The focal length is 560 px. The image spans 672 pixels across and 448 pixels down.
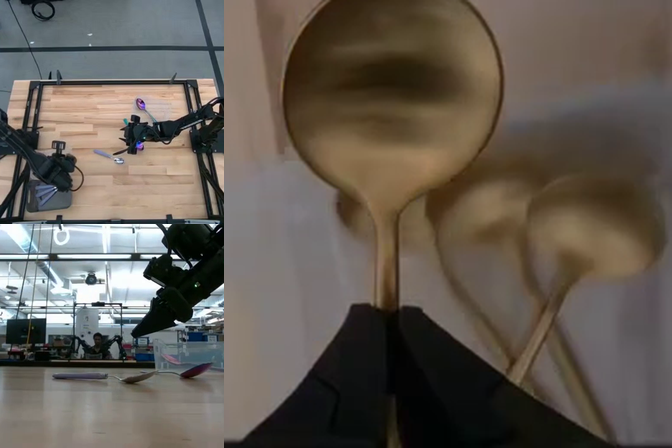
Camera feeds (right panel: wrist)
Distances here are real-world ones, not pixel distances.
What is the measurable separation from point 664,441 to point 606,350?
41mm

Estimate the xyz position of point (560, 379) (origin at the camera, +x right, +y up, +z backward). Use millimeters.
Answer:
(42, -60, -225)

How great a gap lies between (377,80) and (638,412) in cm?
17.5

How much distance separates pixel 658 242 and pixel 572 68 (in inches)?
2.52

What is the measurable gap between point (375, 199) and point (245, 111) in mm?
144

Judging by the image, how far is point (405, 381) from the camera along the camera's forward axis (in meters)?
0.086

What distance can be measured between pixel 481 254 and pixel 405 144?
0.120 m

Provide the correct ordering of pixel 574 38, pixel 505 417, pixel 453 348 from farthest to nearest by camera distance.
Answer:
1. pixel 574 38
2. pixel 453 348
3. pixel 505 417

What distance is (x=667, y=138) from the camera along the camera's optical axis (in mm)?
198

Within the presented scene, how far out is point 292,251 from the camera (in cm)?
23.5

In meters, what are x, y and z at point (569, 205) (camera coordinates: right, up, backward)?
(0.038, 0.006, -0.193)

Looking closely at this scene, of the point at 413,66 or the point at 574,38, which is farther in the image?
the point at 574,38

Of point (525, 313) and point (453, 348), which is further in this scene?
point (525, 313)

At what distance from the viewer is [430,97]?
10.4 centimetres

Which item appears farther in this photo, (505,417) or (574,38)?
(574,38)

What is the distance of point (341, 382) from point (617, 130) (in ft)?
0.508

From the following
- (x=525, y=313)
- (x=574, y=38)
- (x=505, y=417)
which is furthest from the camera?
(x=525, y=313)

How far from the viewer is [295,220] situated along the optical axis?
0.231 meters

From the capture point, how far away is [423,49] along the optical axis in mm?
103

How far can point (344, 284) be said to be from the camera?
9.20 inches

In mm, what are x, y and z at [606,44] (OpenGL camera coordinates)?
(50, 58, -194)

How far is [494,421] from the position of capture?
0.065 m

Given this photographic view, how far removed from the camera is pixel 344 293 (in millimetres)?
235
